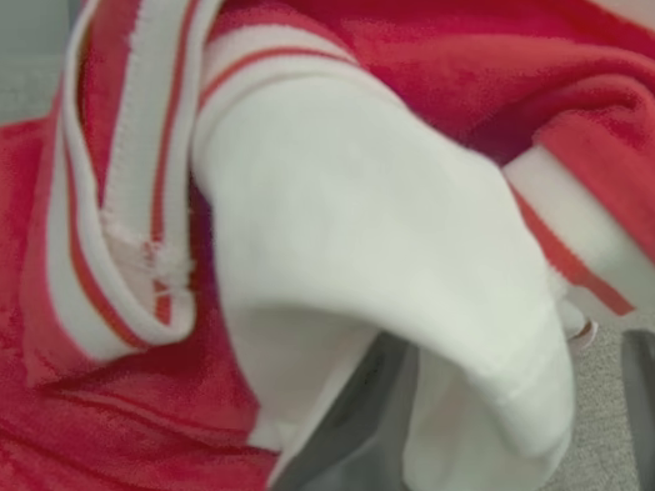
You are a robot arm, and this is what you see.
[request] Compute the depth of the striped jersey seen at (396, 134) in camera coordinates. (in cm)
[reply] 9.5 centimeters
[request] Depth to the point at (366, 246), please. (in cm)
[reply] 8.8 centimeters
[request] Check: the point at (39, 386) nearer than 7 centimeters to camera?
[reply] nope
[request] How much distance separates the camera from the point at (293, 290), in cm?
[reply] 9.0 centimeters
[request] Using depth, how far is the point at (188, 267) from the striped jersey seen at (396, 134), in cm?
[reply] 4.8 centimeters
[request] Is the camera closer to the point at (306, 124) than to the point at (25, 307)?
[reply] yep
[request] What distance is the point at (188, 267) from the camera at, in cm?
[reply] 12.1 centimeters
